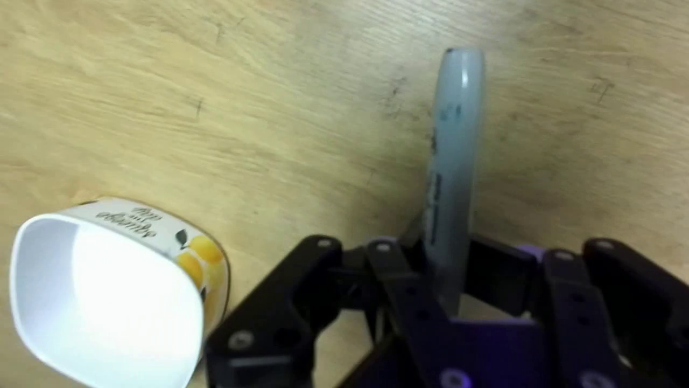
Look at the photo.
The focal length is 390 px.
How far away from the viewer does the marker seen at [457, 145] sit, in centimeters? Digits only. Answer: 12.8
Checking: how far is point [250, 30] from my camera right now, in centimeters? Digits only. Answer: 29.8
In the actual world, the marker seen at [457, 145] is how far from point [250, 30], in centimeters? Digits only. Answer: 22.9
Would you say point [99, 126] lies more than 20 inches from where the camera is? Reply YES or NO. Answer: NO
